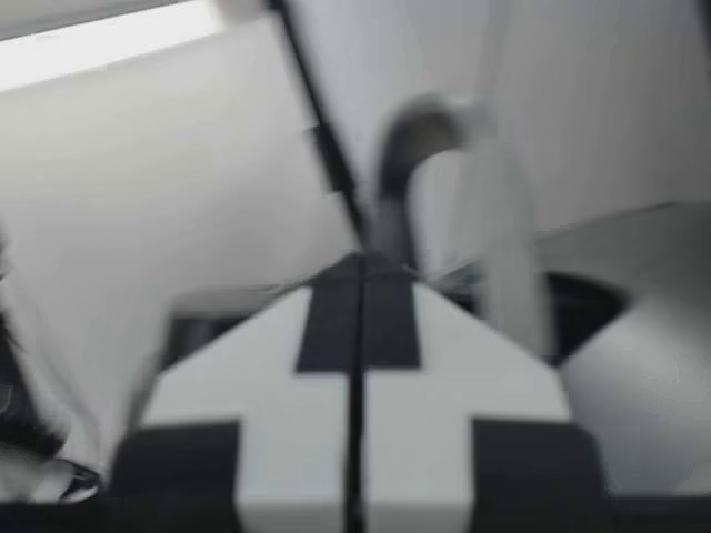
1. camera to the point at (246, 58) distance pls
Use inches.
Roughly 37.2 in.
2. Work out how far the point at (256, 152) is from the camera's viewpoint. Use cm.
Roughly 95.9 cm.
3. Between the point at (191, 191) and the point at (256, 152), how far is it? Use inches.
Roughly 4.0 in.
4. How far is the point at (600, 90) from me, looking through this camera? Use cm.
Roughly 61.9 cm.
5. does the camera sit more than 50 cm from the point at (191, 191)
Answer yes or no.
Yes.
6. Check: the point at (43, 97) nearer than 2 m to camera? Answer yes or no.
Yes.
